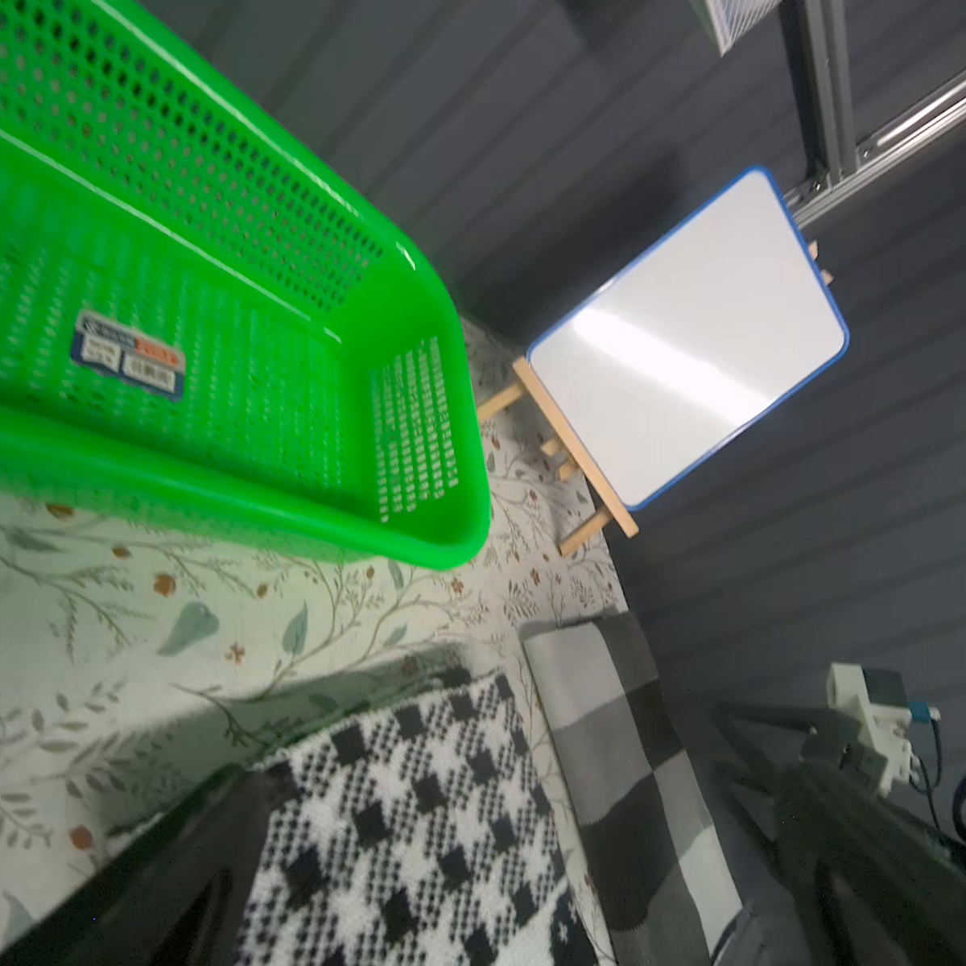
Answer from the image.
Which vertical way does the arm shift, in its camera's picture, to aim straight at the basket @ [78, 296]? Up.
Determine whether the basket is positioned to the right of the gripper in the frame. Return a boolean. False
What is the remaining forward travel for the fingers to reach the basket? 24.2 cm.
